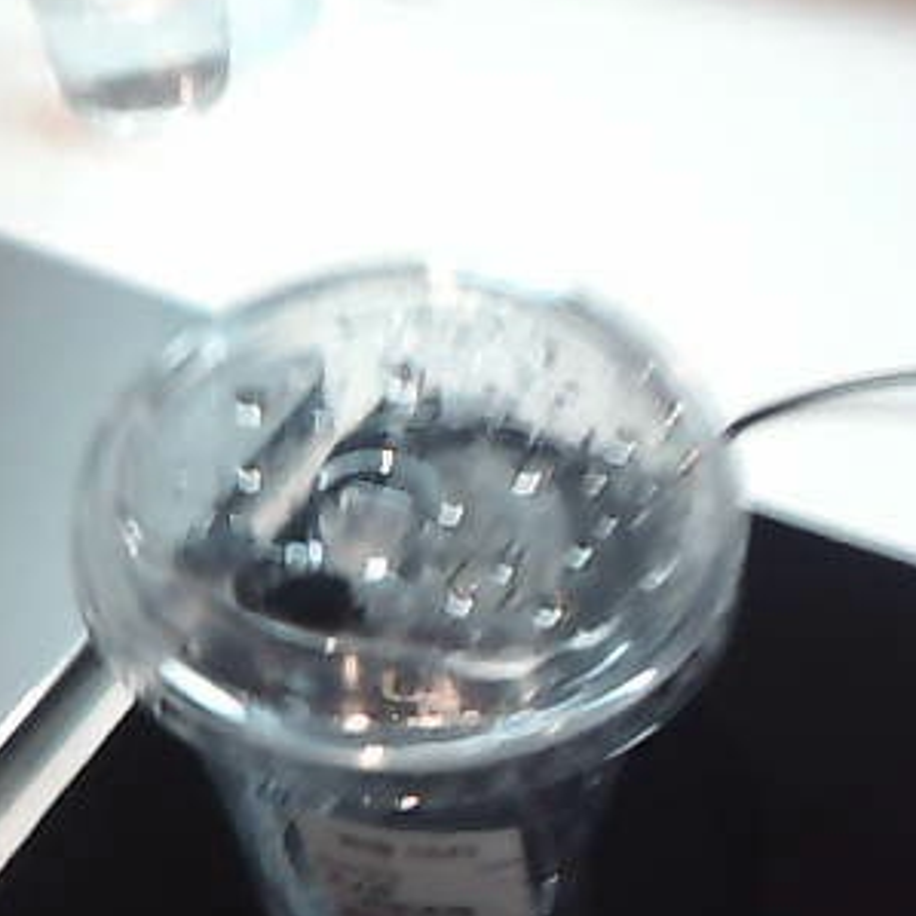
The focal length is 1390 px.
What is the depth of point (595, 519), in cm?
18.4
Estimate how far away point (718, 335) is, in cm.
39.0
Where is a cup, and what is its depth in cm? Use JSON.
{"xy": [415, 531], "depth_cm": 18.7}
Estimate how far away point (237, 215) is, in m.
0.46
